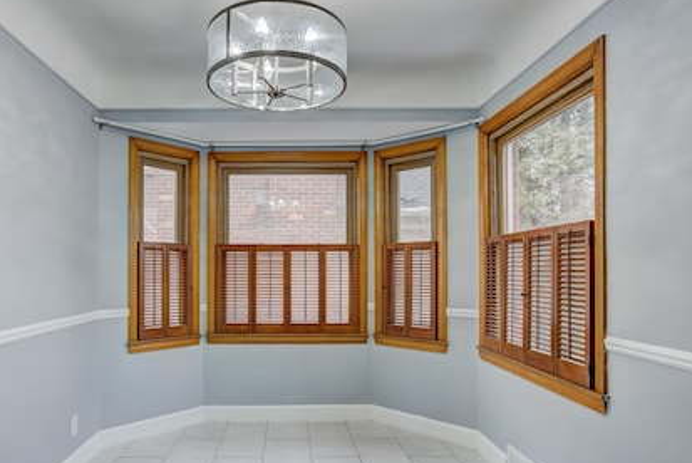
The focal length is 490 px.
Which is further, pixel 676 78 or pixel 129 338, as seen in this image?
pixel 129 338

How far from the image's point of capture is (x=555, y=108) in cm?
275

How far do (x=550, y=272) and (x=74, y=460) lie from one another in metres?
2.93

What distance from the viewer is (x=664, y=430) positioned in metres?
1.83

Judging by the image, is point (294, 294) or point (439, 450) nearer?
point (439, 450)

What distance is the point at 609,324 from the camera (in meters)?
2.15

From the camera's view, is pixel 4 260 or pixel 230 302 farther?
pixel 230 302

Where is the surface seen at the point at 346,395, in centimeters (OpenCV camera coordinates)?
(-1, 135, 397)

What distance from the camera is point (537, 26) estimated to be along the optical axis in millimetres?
2818

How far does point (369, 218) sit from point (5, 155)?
2617mm

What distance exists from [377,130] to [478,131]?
0.70 meters

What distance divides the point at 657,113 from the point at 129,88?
3.02m

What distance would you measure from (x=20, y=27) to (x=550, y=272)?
114 inches

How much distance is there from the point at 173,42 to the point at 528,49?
2052 millimetres

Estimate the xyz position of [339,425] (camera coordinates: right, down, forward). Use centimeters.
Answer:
(-6, 155, 382)

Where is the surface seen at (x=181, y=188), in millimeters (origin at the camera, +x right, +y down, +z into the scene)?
(-1336, -341, 3867)

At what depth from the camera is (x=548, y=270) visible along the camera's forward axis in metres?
2.60

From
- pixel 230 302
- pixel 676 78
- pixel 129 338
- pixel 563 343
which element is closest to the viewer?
pixel 676 78

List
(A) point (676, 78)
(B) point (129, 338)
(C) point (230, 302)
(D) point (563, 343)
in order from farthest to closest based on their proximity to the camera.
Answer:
(C) point (230, 302)
(B) point (129, 338)
(D) point (563, 343)
(A) point (676, 78)

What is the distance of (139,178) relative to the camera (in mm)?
3536

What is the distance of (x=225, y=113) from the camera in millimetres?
3439

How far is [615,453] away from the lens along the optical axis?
2058mm

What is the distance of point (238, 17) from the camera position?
1836 mm
